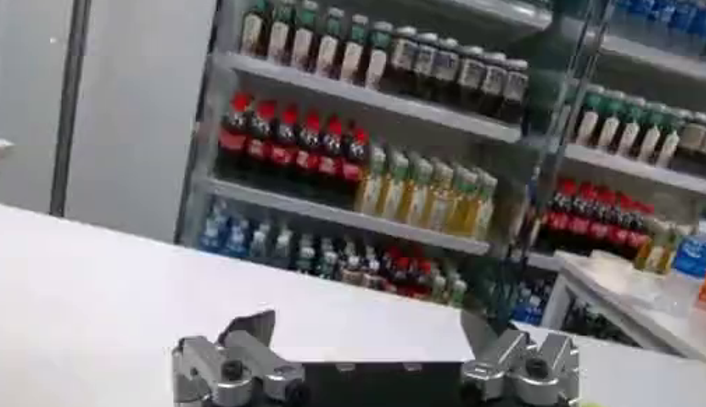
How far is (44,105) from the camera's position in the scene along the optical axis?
177.8 cm

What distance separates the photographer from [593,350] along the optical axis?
0.675m

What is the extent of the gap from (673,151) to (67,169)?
2233mm

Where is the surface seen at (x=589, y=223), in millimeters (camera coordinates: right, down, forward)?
(751, 62, 1489)

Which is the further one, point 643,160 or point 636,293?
point 643,160

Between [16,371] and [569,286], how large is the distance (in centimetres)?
122.7

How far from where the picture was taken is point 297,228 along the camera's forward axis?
1518mm

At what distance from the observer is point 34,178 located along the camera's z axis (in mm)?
1834

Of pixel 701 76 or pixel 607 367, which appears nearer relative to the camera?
pixel 607 367

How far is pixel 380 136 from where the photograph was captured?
5.431ft

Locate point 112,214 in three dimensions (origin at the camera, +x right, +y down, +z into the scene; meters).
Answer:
(-1.017, 0.047, 1.903)

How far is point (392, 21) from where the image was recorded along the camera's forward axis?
5.102ft

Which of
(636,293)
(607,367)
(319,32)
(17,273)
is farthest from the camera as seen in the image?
(319,32)

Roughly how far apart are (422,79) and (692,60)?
2.743ft

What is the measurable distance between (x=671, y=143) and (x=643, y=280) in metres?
0.536

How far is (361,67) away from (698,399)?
3.468 ft

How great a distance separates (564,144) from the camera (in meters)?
1.274

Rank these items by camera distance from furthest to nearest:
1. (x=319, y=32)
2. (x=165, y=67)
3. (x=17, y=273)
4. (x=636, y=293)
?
1. (x=165, y=67)
2. (x=319, y=32)
3. (x=636, y=293)
4. (x=17, y=273)

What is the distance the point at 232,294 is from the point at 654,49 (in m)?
1.468

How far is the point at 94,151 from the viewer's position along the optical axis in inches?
72.47

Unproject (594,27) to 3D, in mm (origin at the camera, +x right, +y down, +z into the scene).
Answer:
(643, -470, 1241)

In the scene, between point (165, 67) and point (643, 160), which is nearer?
point (643, 160)

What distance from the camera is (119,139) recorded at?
1.838 meters
